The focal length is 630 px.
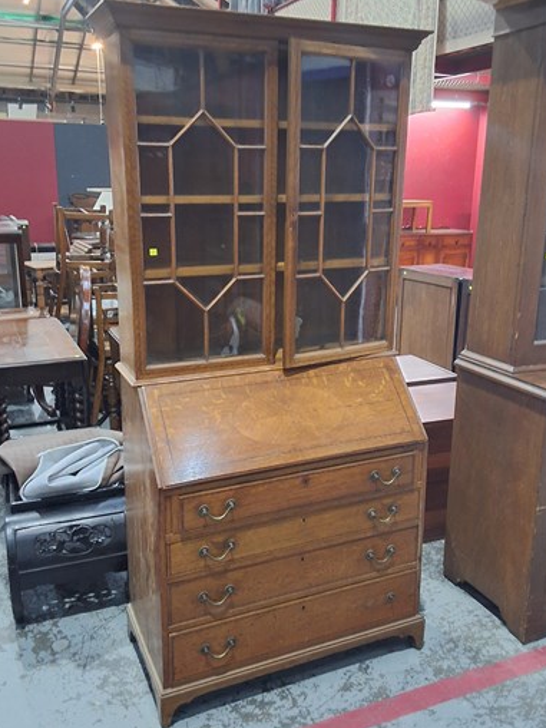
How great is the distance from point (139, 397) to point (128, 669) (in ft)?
3.18

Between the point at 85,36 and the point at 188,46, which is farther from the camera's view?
the point at 85,36

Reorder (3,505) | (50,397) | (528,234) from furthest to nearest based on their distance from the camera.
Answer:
1. (50,397)
2. (3,505)
3. (528,234)

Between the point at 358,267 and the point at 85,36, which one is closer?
the point at 358,267

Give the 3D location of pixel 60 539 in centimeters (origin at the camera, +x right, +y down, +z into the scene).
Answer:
(-78, 64, 230)

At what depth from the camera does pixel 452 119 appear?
7.14 m

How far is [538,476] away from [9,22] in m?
11.5

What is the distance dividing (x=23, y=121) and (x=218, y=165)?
9.85m

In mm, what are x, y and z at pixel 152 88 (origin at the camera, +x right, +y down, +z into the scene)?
(-338, -775, 1739)

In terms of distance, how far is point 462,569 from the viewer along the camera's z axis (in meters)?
2.54

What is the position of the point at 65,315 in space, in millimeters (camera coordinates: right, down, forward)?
(-2252, -522, 6760)

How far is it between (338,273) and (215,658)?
1.29 meters

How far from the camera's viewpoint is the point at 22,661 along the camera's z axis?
2.16 metres

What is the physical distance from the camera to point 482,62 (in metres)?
4.21

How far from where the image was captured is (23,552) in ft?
7.40

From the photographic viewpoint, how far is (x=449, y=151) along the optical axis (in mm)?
7222

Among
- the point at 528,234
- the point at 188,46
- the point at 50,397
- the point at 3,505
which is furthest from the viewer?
the point at 50,397

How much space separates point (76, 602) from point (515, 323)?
1.97 meters

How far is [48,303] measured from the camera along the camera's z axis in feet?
23.2

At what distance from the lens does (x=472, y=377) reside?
237cm

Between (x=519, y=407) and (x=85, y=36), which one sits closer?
(x=519, y=407)

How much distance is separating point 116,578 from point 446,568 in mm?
1381

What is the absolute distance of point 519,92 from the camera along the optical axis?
2.05 m
